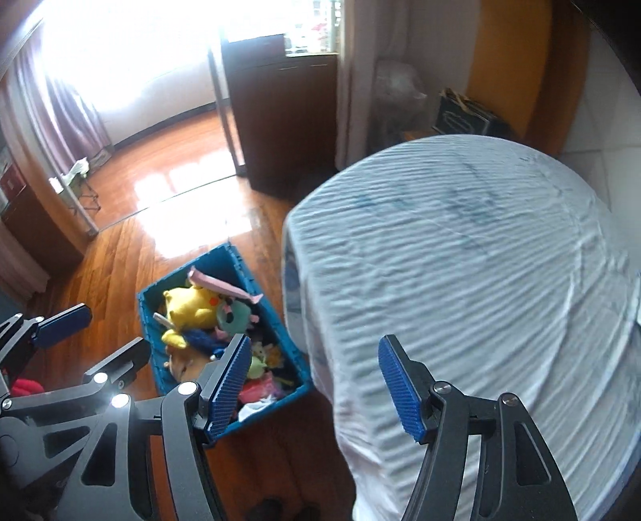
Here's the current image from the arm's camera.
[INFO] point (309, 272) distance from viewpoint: 21.0 cm
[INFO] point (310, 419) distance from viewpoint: 77.4 cm
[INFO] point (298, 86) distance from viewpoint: 104.0 cm
